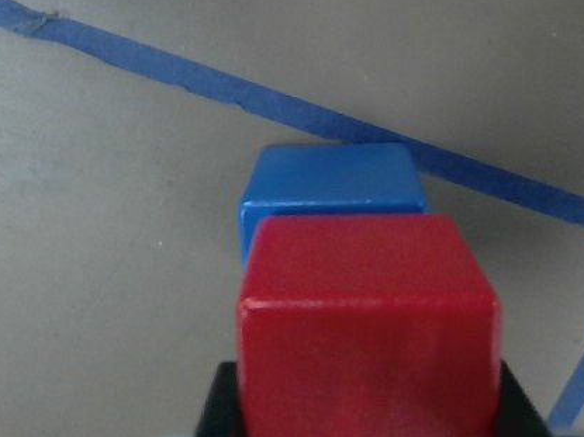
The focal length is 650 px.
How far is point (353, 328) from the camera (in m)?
0.12
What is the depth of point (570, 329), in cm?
23.1
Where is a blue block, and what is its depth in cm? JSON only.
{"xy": [344, 191], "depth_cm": 17.2}
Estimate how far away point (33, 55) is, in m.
0.21
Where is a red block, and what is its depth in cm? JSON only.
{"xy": [369, 314], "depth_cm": 12.2}
